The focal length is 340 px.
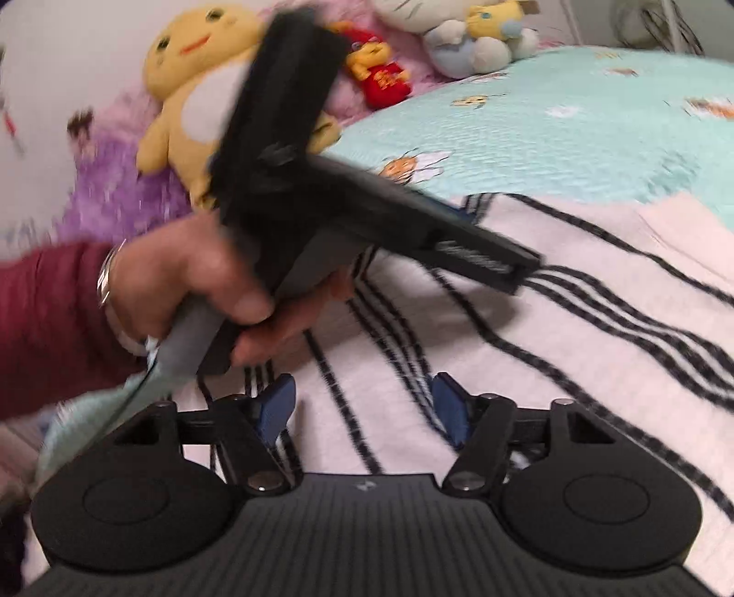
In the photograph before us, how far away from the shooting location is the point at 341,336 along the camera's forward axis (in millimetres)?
199

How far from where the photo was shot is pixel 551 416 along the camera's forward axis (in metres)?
0.077

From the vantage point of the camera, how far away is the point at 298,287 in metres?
0.172

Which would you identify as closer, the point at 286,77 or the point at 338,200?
the point at 286,77

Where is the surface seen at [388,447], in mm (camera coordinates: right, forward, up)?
(8, 131, -60)

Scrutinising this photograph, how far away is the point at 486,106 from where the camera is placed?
519 millimetres

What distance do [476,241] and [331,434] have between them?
0.356 ft

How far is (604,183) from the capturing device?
215mm

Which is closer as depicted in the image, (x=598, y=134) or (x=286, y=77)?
(x=286, y=77)

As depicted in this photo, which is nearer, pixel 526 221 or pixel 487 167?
pixel 526 221

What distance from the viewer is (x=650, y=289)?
4.83 inches

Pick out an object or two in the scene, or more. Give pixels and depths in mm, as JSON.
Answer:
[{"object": "sweater", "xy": [573, 367], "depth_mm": 119}, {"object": "yellow toy", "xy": [183, 82], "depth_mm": 662}]

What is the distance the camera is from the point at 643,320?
115 mm

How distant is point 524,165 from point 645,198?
133 millimetres

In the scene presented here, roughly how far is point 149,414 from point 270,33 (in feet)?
0.434

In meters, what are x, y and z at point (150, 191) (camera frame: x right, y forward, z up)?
(-0.643, 0.814, 0.317)

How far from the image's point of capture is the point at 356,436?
0.468 ft

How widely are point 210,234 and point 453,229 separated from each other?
0.344ft
